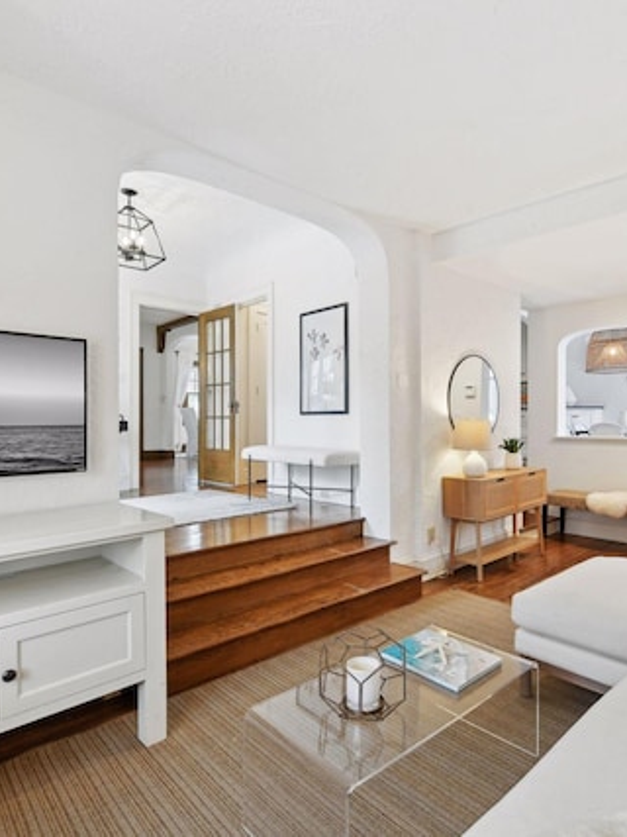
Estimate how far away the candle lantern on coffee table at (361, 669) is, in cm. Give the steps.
Edges: (316, 675), (408, 675)
Actual span ~ 30.8 cm
Span in the image = 408 - 316 = 92 px
Focal length ~ 530 px
Distance = focal length * actual span / span in the image = 530 * 30.8 / 92 = 177.4 cm
